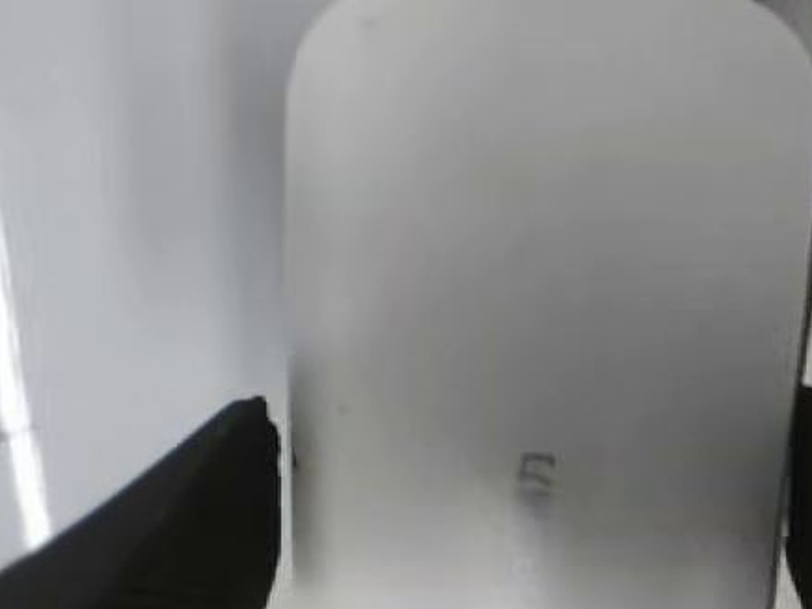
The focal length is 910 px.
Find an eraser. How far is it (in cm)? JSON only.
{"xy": [554, 259], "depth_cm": 10.7}
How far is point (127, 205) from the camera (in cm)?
14.4
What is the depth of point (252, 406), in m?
0.112
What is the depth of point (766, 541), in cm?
11.6
